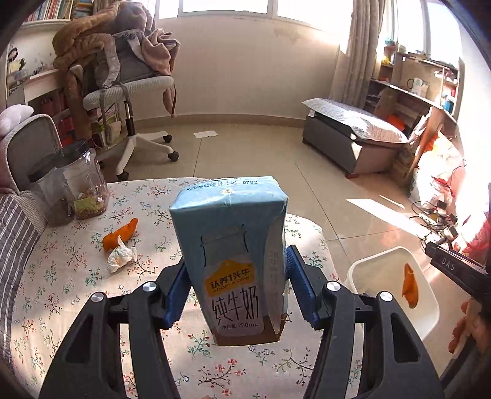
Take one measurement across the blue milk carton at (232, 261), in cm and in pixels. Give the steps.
Actual size ≈ 4.9 cm
Endpoints: (184, 264), (284, 259)
Size in the image = √((284 − 184)² + (264 − 259)²) = 100 px
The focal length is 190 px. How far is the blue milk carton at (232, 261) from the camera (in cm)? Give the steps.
Distance from the camera = focal length × actual size / size in the image = 190 × 4.9 / 100 = 9.3 cm
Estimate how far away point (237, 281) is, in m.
0.091
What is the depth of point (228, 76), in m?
1.388
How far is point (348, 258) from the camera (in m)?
0.612
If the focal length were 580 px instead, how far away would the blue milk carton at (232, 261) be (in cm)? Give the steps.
Distance from the camera = focal length × actual size / size in the image = 580 × 4.9 / 100 = 28.4 cm
